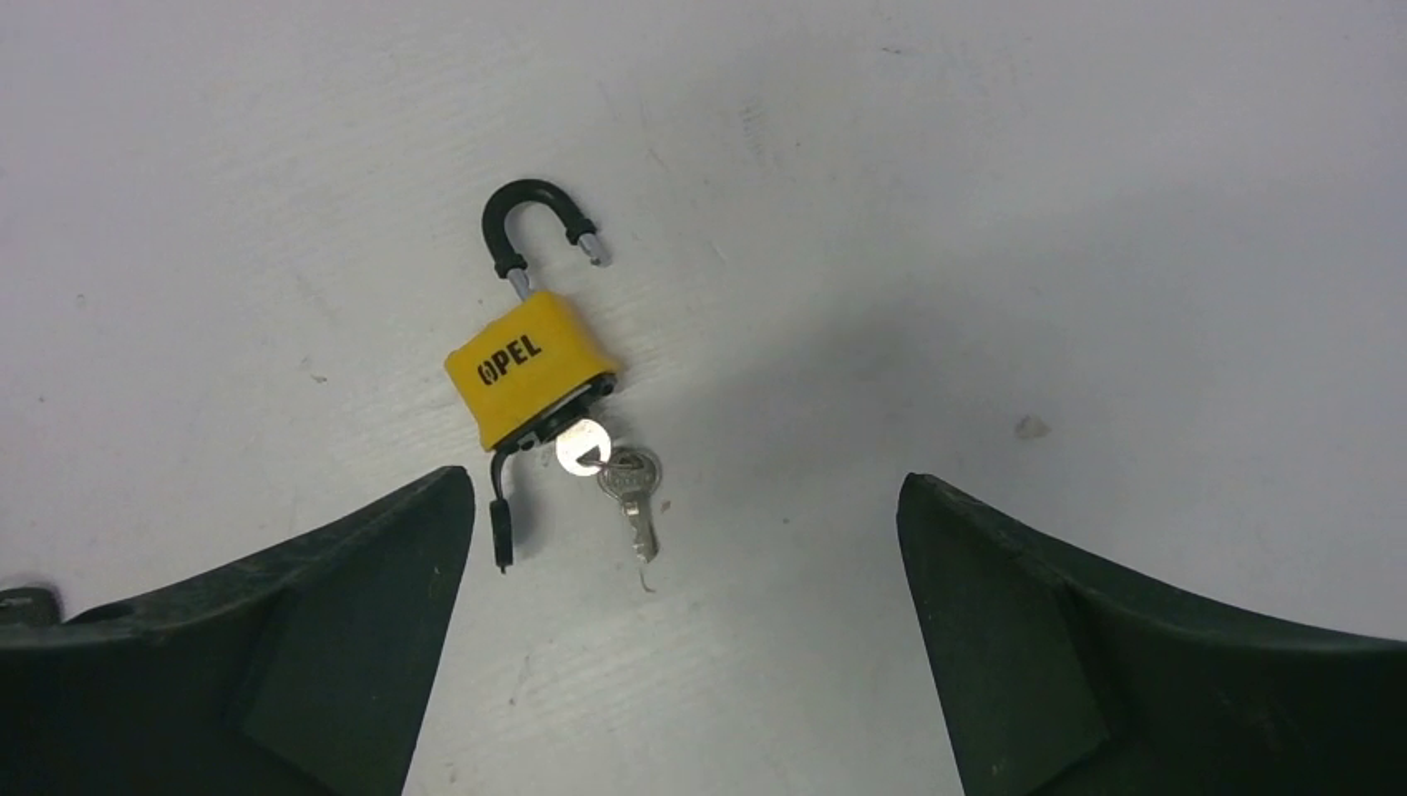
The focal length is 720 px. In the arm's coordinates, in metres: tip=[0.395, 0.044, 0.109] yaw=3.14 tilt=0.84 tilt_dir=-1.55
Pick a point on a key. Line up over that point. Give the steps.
Key: at (628, 480)
Spot straight below the gripper: (696, 439)
Offset right in the picture ~ -0.024 m
Offset up in the picture ~ -0.014 m
Picture right, in the arm's axes = (cos(yaw), sin(yaw)) = (cos(3.14), sin(3.14)) = (-1.000, 0.002)
Picture up, in the arm's axes = (-sin(yaw), cos(yaw)) = (-0.002, -1.000)
Move = offset right * picture right + offset up * picture up = -0.024 * (-1.000, 0.002) + (-0.014) * (-0.002, -1.000) = (0.024, 0.014) m
New position = tip + move = (0.395, 0.044) + (0.024, 0.014) = (0.419, 0.058) m
Length of the move = sqrt(0.024**2 + 0.014**2) = 0.028 m
Lined up to begin with (within 0.02 m)? 0.028 >= 0.02, so no
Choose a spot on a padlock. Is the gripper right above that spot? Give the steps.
Padlock: at (530, 372)
Spot straight below the gripper: (696, 439)
Offset right in the picture ~ -0.051 m
Offset up in the picture ~ 0.024 m
Picture right, in the arm's axes = (cos(yaw), sin(yaw)) = (cos(3.14), sin(3.14)) = (-1.000, 0.002)
Picture up, in the arm's axes = (-sin(yaw), cos(yaw)) = (-0.002, -1.000)
Move = offset right * picture right + offset up * picture up = -0.051 * (-1.000, 0.002) + 0.024 * (-0.002, -1.000) = (0.051, -0.024) m
New position = tip + move = (0.395, 0.044) + (0.051, -0.024) = (0.446, 0.020) m
Length of the move = sqrt(0.051**2 + (-0.024)**2) = 0.056 m
Lined up (within 0.02 m)? 0.056 >= 0.02, so no
